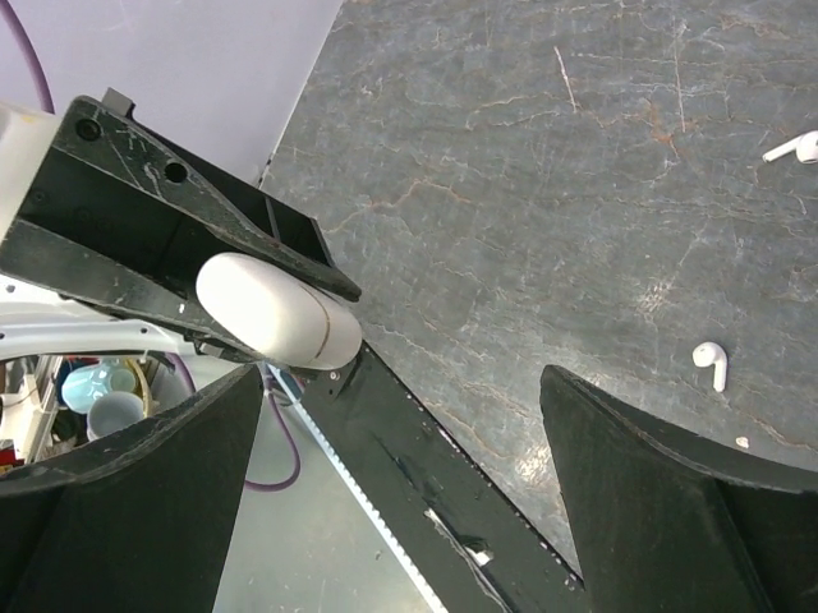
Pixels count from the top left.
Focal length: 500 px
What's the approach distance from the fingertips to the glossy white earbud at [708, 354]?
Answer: It's 0.101 metres.
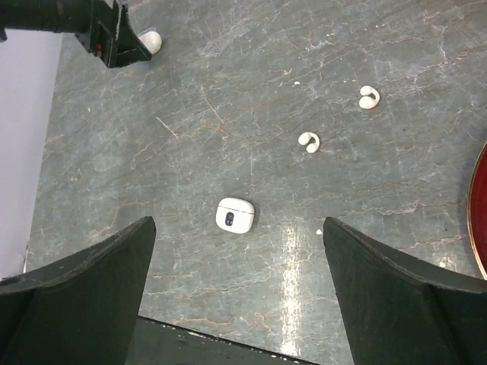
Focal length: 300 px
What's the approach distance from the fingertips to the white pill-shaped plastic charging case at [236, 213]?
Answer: It's 0.143 metres.
